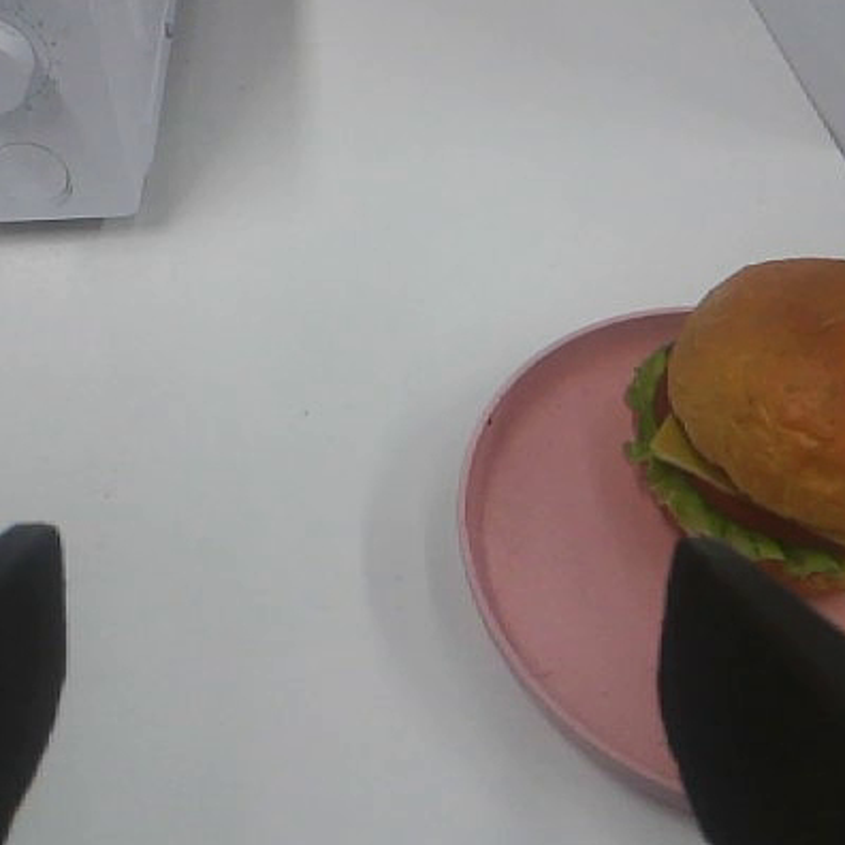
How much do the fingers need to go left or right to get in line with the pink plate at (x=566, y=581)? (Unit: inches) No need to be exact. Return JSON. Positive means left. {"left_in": -3}
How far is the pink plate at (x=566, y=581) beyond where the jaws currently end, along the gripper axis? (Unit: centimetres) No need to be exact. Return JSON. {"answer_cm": 23}
